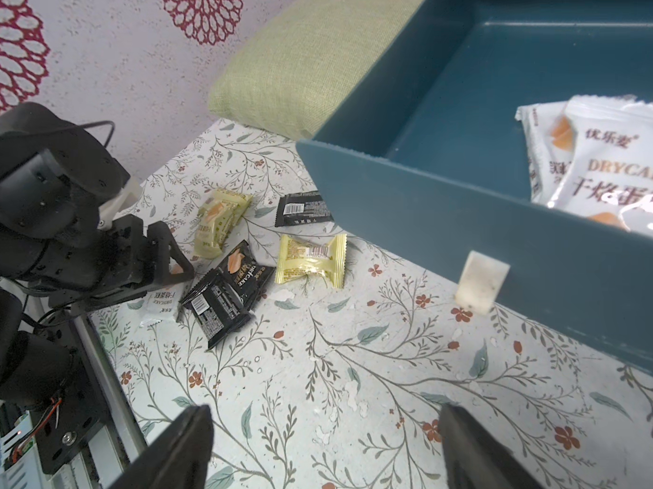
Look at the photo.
[request] How far from the tips of my gripper is the black packet @ column 222, row 315 (mm)?
[reply] 280
[request] quick check: the green cushion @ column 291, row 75 left or right of the tool tip
[reply] left
[request] Sideways distance, fingertips to the yellow crinkly packet @ column 304, row 258 (mm)? Count left as positive.
[reply] 24
